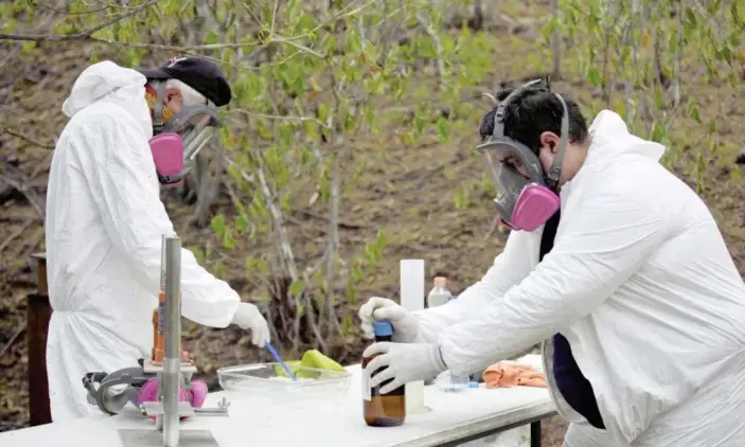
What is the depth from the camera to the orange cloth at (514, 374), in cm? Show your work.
Opposite edges: (482, 374), (543, 374)
Physical size across the view ≈ 17.0 cm
Size in the image = 543 − 482 = 61 px
Focal length ≈ 2040 px
Depth = focal length × physical size ÷ size in the image = 2040 × 17.0 ÷ 61 = 568.5 cm
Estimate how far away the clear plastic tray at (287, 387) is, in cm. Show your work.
Opposite edges: (217, 375), (348, 388)
Physical size across the view ≈ 34.1 cm
Size in the image = √((348 − 217)² + (388 − 375)²) = 132 px
Depth = focal length × physical size ÷ size in the image = 2040 × 34.1 ÷ 132 = 527.0 cm
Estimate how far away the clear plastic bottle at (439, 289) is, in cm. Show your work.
Opposite edges: (438, 275), (438, 306)
Physical size across the view ≈ 9.2 cm
Size in the image = 306 − 275 = 31 px
Depth = focal length × physical size ÷ size in the image = 2040 × 9.2 ÷ 31 = 605.4 cm
